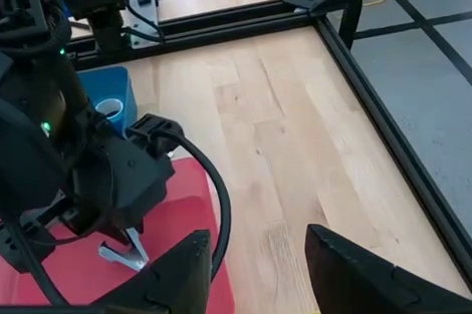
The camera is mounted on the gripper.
How far is the remover located at (x=127, y=254) displaced sideways from the gripper fingers (centimetres)? Format: JSON Positive means right.
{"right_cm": -12.2}
How far is it, along the gripper's heading, from the fingertips to the remover located at (x=127, y=254) (centimetres)? Format: JSON
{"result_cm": 21.4}
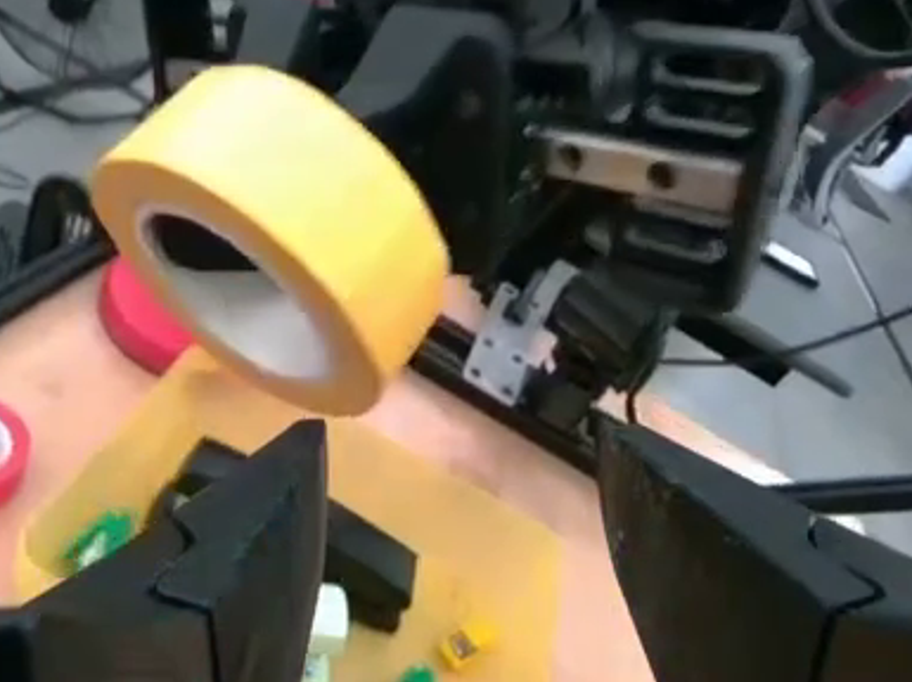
How far is the yellow tape located at (x=275, y=233) displaced sideways from the gripper fingers (centimetres)? Format: JSON Count right as positive.
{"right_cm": -2.6}
How far is it, along the gripper's heading, from the fingertips to the yellow tape located at (x=275, y=233) (centimetres)? Format: JSON
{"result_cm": 1.2}
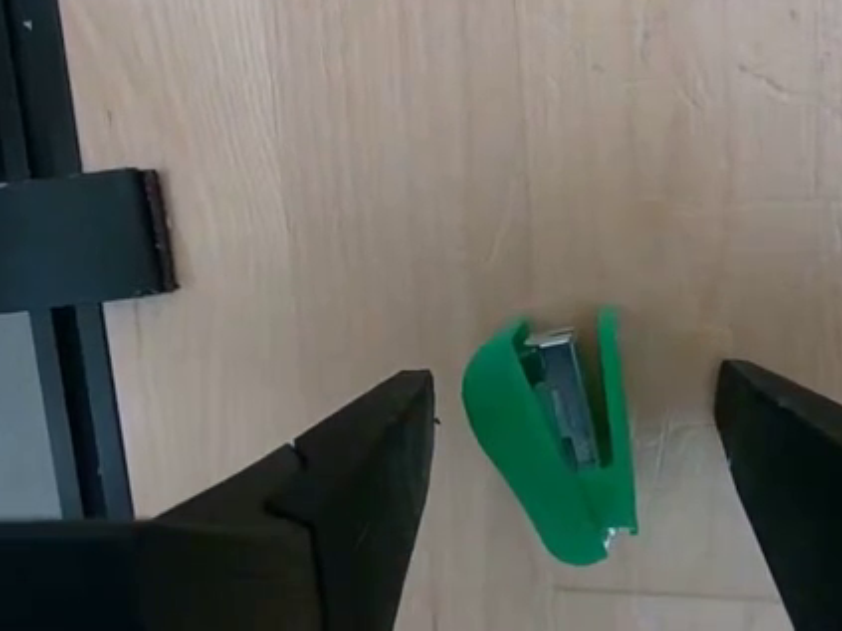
How far is the green stapler remover located at (x=560, y=436) displaced sideways from the gripper fingers (centimetres)? Format: JSON Count right as positive.
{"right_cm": -0.3}
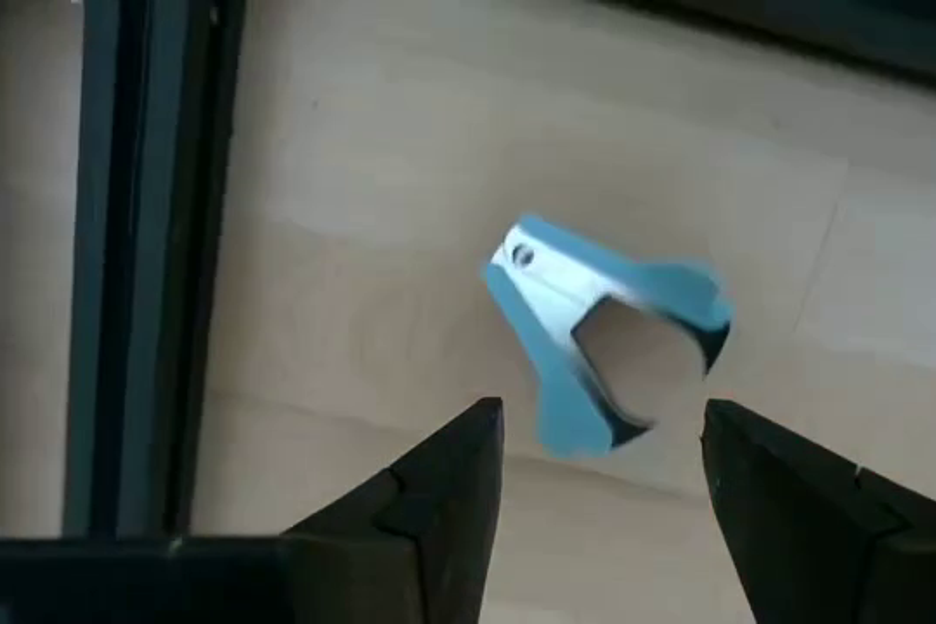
How far is the dark frame rail located at (x=137, y=260) displaced sideways from the gripper fingers (centimetres)? Format: JSON Positive means right.
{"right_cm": -9.7}
